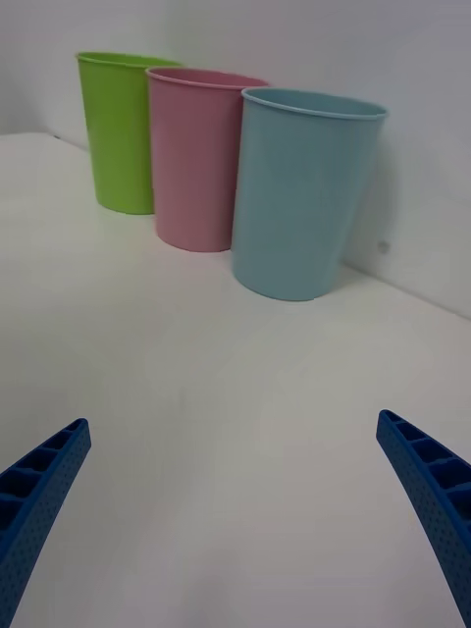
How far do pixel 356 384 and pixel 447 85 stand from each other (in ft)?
1.14

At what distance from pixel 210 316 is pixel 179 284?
0.08 m

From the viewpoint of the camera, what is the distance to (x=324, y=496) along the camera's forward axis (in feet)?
0.96

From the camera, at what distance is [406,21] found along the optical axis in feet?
1.39

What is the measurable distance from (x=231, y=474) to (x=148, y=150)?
19.87 inches

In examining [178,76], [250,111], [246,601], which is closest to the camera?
[246,601]

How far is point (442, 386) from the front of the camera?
0.40 meters

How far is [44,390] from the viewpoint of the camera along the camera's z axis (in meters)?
0.35

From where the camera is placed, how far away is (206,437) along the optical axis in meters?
0.33

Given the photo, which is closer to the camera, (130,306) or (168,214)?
(130,306)

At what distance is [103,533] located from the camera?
257 millimetres

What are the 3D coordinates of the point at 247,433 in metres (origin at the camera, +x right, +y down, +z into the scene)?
(0.014, 0.100, 0.333)

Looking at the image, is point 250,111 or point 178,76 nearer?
point 250,111

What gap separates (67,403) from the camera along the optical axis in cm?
33.8

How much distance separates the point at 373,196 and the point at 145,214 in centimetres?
37.3

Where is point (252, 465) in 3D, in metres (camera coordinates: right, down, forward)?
(0.017, 0.119, 0.309)

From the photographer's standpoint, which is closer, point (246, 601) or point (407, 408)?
point (246, 601)

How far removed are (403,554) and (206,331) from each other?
27.1cm

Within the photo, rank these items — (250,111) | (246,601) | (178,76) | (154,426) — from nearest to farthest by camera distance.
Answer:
1. (246,601)
2. (154,426)
3. (250,111)
4. (178,76)

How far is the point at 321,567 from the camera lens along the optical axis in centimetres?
25.4

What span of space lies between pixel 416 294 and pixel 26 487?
0.55 metres

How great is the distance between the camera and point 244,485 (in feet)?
0.97

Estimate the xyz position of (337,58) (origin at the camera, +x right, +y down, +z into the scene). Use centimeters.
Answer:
(13.4, -32.8, 48.3)
